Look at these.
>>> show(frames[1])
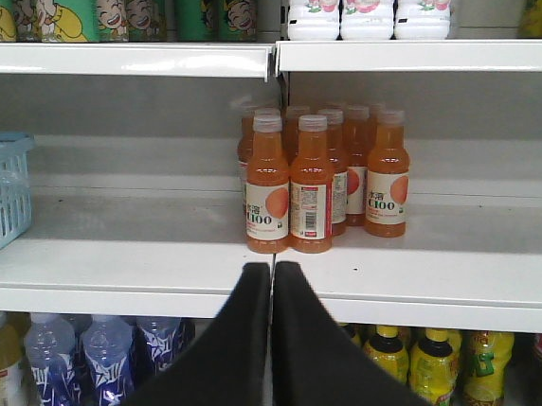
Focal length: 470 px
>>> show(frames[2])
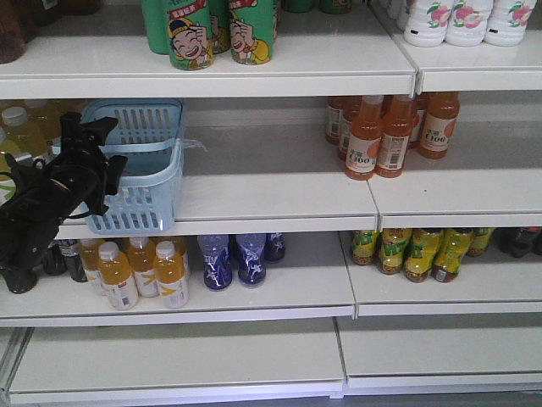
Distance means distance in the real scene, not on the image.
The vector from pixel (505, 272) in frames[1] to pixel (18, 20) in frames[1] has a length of 69.6 cm.
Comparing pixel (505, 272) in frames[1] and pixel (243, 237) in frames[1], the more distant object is pixel (243, 237) in frames[1].
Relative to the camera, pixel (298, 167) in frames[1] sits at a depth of 65.7 cm.
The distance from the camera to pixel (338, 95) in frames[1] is 84.3 cm.
